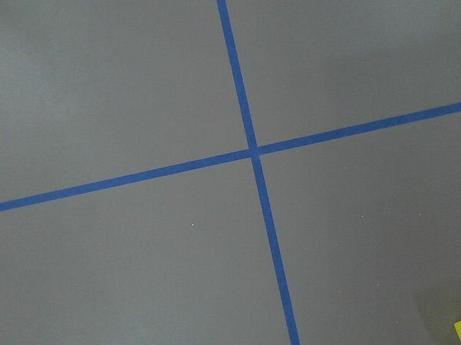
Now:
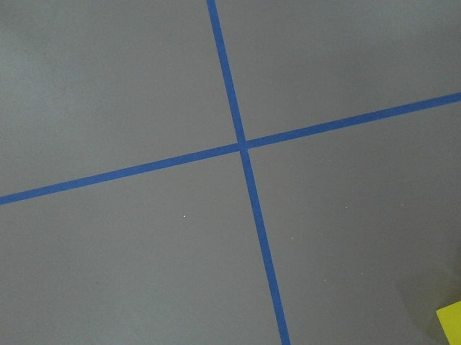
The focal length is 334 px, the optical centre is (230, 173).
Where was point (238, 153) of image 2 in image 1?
[249, 159]
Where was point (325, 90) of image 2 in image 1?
[341, 94]
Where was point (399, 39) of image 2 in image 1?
[418, 42]
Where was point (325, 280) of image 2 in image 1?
[339, 292]
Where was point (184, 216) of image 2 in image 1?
[193, 225]
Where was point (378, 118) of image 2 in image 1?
[395, 123]
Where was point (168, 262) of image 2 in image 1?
[176, 272]
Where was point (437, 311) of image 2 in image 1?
[455, 324]
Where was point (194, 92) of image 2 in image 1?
[204, 95]
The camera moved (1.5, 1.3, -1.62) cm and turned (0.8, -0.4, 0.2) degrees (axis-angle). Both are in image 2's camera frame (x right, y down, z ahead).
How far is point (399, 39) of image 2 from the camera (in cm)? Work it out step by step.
Same point in image 1: (418, 42)
Lens distortion: small
With the camera's turn undone = (418, 42) rotated by (-0.8, 0.4, -0.2) degrees = (420, 46)
Shift in x = 420 - 399 = 21 px
Pixels from centre = 420 - 230 = 190 px
Depth = (focal length * move right - pixels from centre * move ahead) / shift = (334 * 1.5 - 190 * (-1.62)) / 21 = (501 - (-307.8)) / 21 = 808.8 / 21 = 38.5 cm
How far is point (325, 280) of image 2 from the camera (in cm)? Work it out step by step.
Same point in image 1: (339, 292)
Lens distortion: small
With the camera's turn undone = (339, 292) rotated by (-0.8, 0.4, -0.2) degrees = (343, 297)
Shift in x = 343 - 325 = 18 px
Pixels from centre = 343 - 230 = 113 px
Depth = (focal length * move right - pixels from centre * move ahead) / shift = (334 * 1.5 - 113 * (-1.62)) / 18 = (501 - (-183.06)) / 18 = 684.06 / 18 = 38.0 cm
